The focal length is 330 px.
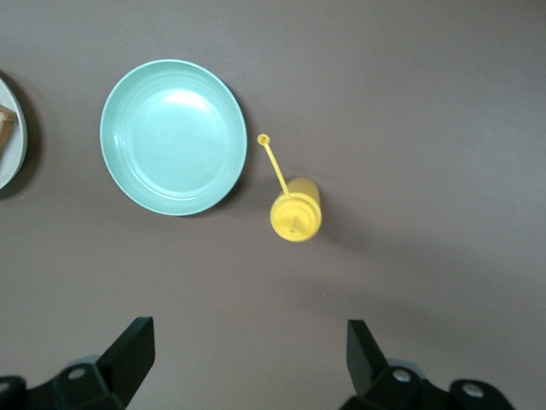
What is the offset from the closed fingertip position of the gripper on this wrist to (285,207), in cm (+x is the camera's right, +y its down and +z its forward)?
(2.0, -5.9, 13.7)

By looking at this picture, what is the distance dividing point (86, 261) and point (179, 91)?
0.975 ft

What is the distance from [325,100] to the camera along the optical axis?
41.9cm

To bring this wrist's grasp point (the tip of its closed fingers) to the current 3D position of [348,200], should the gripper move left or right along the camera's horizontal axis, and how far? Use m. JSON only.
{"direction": "right", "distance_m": 0.108}

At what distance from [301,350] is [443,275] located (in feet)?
0.750

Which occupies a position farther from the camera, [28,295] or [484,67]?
[28,295]

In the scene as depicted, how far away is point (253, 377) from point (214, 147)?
0.353 m

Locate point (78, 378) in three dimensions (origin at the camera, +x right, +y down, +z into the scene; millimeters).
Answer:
(-61, 53, 101)

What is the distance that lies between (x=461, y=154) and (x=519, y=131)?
0.070 m

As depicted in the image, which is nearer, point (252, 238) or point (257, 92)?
point (257, 92)

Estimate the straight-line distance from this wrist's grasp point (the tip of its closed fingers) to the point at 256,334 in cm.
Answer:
35.7

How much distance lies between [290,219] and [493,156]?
290 millimetres

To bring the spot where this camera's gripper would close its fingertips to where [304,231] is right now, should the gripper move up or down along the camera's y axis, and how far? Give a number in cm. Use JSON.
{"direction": "up", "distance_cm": 3.8}

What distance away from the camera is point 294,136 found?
0.432 meters

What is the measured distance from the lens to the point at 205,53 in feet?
1.397

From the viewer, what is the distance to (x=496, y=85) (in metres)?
0.393

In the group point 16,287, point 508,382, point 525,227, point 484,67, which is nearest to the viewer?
point 484,67

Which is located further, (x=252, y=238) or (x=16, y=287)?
(x=16, y=287)

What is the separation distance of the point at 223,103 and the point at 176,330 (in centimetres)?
34.8

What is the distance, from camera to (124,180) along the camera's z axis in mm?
450

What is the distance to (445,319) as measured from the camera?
455 mm

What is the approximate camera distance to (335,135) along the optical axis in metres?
0.425

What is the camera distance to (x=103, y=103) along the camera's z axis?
45.5 cm

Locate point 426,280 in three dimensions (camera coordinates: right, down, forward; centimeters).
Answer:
(20.7, 10.1, 44.8)

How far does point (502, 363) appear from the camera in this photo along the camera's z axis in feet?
1.500

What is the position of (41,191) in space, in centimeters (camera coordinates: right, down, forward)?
(-35.1, -2.2, 49.1)

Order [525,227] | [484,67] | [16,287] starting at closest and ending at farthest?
[484,67]
[525,227]
[16,287]
